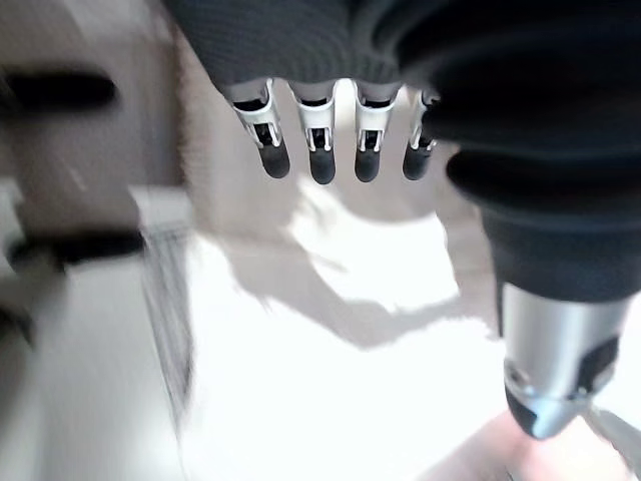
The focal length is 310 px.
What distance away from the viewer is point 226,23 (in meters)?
0.070

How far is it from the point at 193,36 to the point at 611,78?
0.084 m

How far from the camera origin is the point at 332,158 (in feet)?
0.594

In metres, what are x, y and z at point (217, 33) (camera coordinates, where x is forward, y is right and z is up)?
(0.072, -0.025, 0.052)

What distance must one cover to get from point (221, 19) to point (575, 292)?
0.103 metres

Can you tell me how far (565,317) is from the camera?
82 mm

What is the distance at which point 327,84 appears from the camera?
0.129 meters

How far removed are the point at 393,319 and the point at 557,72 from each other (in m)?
0.365

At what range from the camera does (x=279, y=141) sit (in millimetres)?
151

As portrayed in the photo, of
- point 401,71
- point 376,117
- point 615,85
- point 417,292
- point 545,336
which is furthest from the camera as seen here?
point 417,292

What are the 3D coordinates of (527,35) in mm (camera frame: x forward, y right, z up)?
(47, 30, 34)

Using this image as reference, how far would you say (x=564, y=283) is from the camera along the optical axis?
7.6 cm

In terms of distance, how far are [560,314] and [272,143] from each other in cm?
13.0

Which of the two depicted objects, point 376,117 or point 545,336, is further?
point 376,117

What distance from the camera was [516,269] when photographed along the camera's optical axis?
0.082 metres

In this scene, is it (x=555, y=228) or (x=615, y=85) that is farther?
(x=555, y=228)

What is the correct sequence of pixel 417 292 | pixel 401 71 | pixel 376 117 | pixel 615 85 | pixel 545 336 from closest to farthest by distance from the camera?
pixel 615 85
pixel 401 71
pixel 545 336
pixel 376 117
pixel 417 292

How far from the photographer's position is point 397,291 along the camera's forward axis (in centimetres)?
38.9

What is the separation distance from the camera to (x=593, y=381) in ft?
0.316

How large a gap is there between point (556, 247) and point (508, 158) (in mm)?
24

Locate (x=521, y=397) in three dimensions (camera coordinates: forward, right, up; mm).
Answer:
(111, 69, -49)

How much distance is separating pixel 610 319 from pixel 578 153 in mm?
50

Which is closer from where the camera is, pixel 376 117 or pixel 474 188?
pixel 474 188
